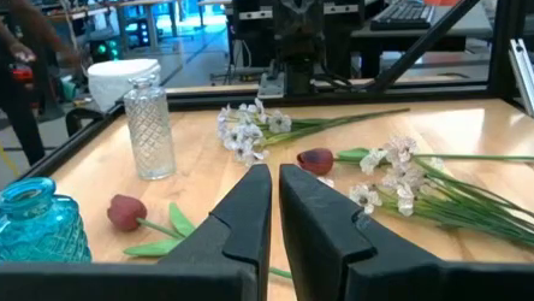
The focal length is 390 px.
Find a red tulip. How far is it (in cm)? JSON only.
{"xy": [126, 211], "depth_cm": 40.8}
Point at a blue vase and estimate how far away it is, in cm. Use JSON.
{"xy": [35, 231], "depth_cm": 21.8}
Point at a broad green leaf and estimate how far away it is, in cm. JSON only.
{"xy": [182, 224], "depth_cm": 39.5}
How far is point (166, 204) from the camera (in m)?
0.45
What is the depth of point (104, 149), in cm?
61.7
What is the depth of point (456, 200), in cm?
37.8
